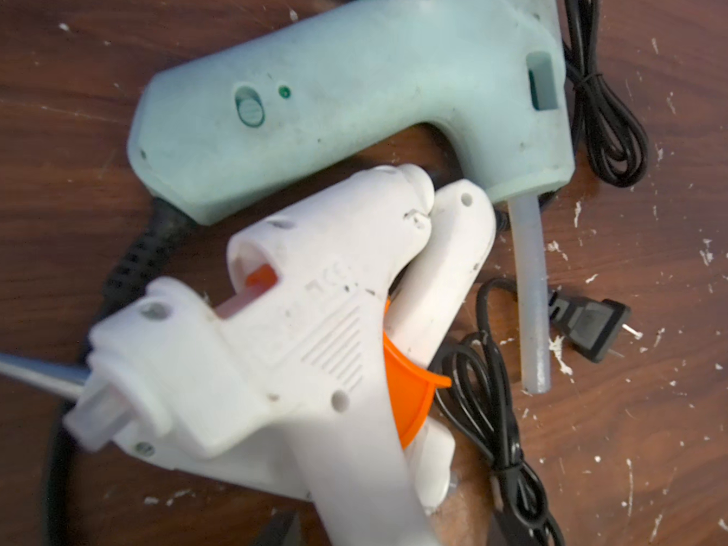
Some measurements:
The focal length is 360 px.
Of the mint glue gun at (345, 82) and the white glue gun at (261, 365), the one in front from the camera's view is the white glue gun.
Comparing the surface at (58, 205) with the surface at (497, 251), the object at greater depth is the surface at (497, 251).
The nearer to the camera, of the surface at (13, 246) and the surface at (450, 96), is the surface at (13, 246).
The camera sees the surface at (635, 109) at a depth of 212 mm.
When the surface at (642, 271) and the surface at (5, 147) are compared by camera distance, the farther is the surface at (642, 271).
From the mint glue gun at (345, 82) to the white glue gun at (261, 365) it is 78 mm.
